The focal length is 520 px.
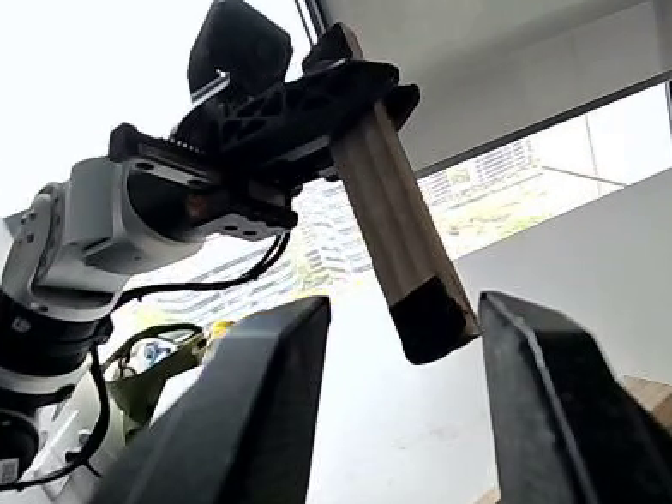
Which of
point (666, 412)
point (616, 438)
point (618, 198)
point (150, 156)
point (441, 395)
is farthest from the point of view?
point (618, 198)

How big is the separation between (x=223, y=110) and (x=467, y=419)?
0.877ft

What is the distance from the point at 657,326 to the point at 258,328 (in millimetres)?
388

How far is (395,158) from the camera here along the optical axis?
7.42 inches

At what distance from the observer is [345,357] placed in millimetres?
520

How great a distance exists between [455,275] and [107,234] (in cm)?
18.4

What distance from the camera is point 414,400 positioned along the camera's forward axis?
1.345ft

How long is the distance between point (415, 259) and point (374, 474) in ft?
0.752

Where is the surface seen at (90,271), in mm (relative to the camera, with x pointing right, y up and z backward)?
(-132, -11, -304)

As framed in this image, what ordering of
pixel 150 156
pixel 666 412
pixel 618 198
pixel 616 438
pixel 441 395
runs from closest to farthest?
pixel 616 438 < pixel 150 156 < pixel 666 412 < pixel 441 395 < pixel 618 198

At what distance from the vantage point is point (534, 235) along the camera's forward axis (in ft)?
2.060

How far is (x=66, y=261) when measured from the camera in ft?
0.976

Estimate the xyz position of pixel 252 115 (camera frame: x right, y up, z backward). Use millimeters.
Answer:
(-31, 52, -208)

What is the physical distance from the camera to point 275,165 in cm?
21.7

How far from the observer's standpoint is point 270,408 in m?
0.067

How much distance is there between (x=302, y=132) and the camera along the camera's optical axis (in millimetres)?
197

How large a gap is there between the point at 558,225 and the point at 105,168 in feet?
1.716

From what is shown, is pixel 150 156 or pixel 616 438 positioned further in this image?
pixel 150 156

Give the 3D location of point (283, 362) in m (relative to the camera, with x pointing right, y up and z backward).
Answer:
(-0.007, -0.015, -0.073)

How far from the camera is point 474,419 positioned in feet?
1.179

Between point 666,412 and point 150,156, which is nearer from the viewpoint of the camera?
point 150,156
